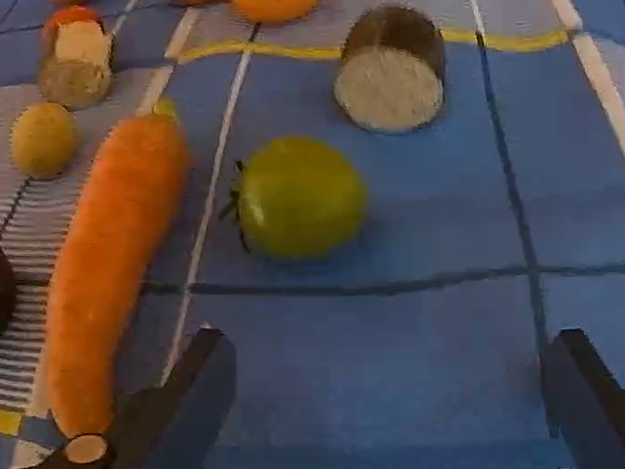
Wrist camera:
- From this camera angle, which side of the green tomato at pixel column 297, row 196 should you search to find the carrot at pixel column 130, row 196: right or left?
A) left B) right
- A
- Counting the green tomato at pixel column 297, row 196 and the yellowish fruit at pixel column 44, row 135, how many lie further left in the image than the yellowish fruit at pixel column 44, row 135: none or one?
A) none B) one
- A
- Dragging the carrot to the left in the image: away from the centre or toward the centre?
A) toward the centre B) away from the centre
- B
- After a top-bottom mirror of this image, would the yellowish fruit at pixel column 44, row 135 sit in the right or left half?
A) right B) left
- B
